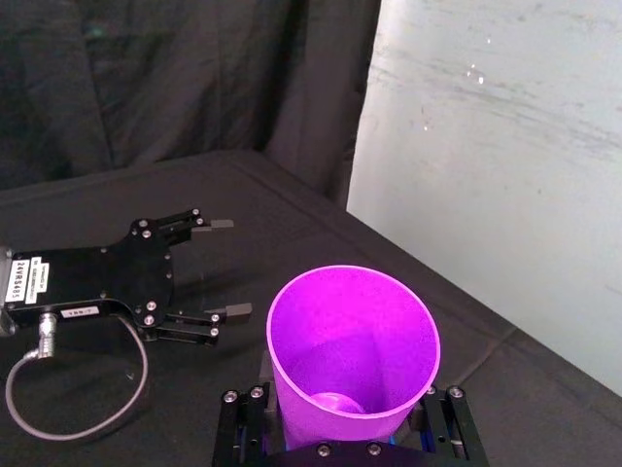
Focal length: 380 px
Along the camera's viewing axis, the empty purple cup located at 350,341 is 0.172 m out.
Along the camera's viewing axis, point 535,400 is 0.351 m out.
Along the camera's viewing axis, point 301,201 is 0.618 m out.
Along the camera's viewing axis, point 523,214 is 0.652 m out.
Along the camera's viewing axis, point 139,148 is 0.663 m out.
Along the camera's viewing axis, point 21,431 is 0.290 m out.
